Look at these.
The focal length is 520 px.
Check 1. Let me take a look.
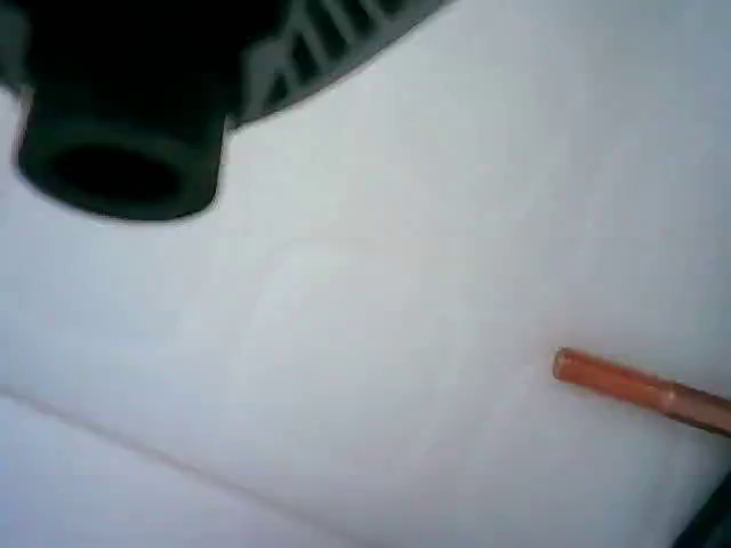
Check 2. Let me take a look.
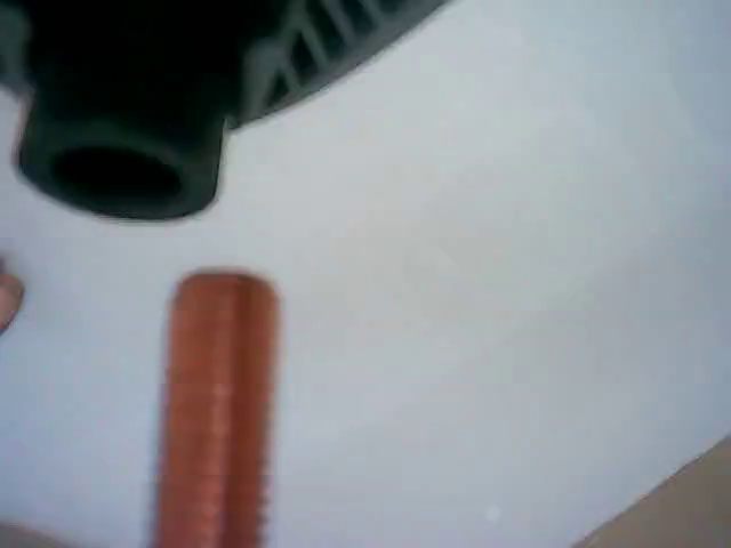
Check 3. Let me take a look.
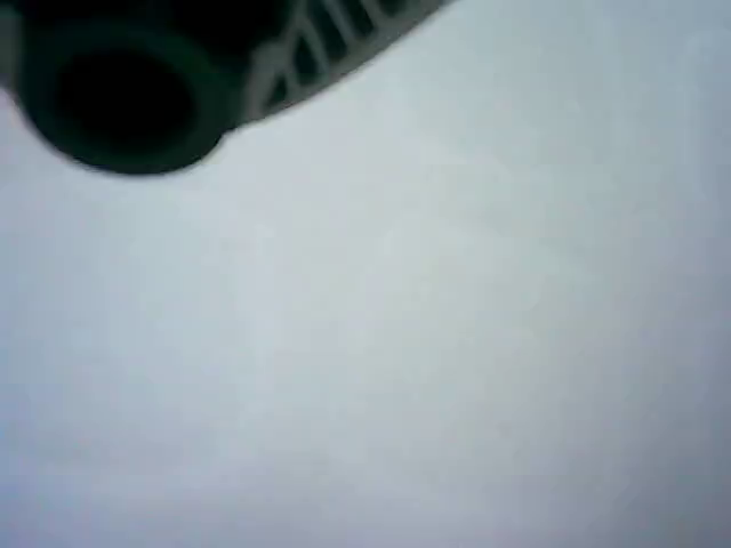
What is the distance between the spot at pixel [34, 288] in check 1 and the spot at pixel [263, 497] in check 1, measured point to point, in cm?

distance from the spot at pixel [34, 288] in check 1 to the spot at pixel [263, 497] in check 1 is roughly 17.2 centimeters

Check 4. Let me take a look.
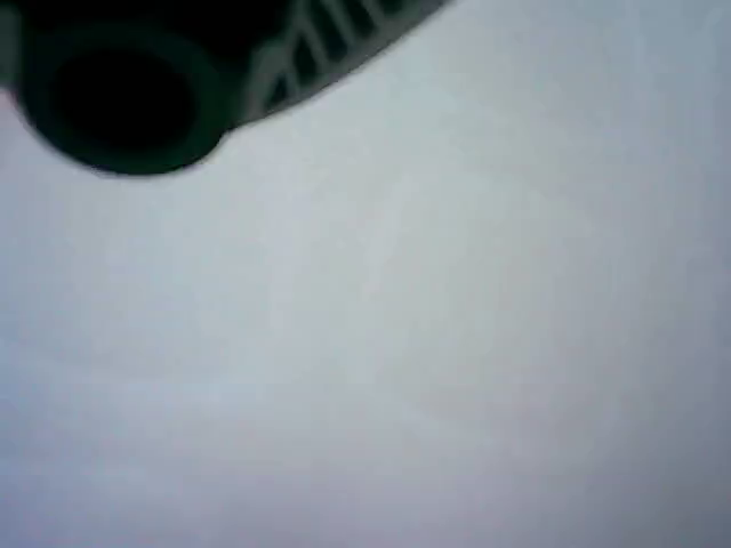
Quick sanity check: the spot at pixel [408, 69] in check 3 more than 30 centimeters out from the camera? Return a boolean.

False

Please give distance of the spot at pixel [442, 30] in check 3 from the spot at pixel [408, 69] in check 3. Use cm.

A straight line from the spot at pixel [442, 30] in check 3 to the spot at pixel [408, 69] in check 3 would be 1.8 centimeters long.

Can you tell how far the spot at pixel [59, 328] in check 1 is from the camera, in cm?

Relative to the camera, the spot at pixel [59, 328] in check 1 sits at a depth of 28.9 centimeters.

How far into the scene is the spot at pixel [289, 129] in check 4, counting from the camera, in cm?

The distance from the camera to the spot at pixel [289, 129] in check 4 is 20.8 centimeters.

